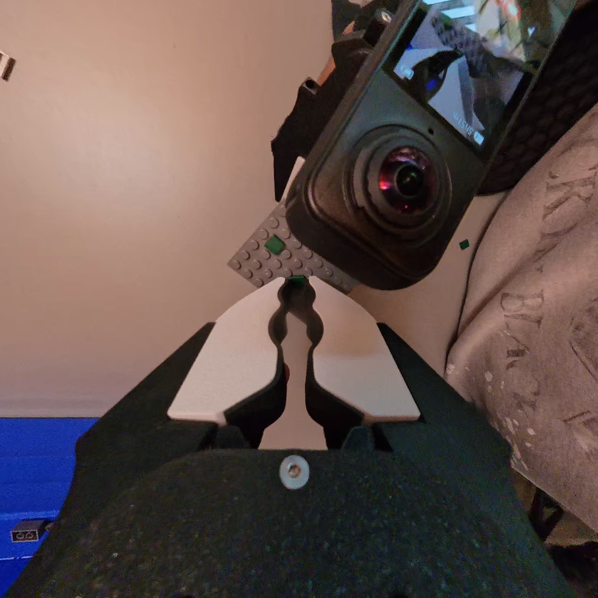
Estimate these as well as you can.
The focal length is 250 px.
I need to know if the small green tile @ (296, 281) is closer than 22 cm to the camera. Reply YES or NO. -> YES
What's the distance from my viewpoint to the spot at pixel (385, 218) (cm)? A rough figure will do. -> 6
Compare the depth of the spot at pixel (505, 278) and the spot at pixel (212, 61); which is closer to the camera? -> spot at pixel (212, 61)
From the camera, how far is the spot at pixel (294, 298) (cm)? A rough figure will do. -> 15
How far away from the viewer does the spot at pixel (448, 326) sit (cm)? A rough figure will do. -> 29
